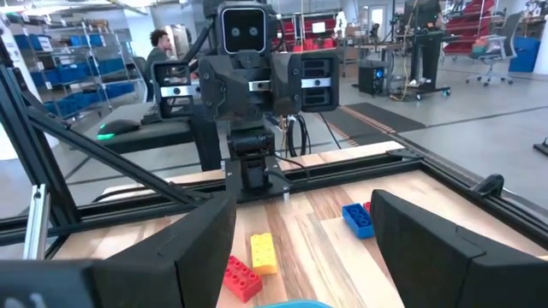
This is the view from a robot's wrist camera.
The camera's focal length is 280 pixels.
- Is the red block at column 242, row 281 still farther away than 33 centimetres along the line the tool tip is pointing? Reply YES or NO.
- NO.
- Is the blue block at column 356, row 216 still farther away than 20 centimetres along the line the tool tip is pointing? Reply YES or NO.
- YES.
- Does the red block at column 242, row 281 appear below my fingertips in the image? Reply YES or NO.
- YES.
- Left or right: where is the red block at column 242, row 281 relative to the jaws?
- My answer: left.
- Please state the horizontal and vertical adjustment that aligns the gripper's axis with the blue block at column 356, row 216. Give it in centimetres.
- Go 11.7 centimetres to the right and 19.8 centimetres down.
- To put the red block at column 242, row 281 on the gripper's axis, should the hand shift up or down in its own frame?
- In the gripper's frame, the vertical direction toward the red block at column 242, row 281 is down.
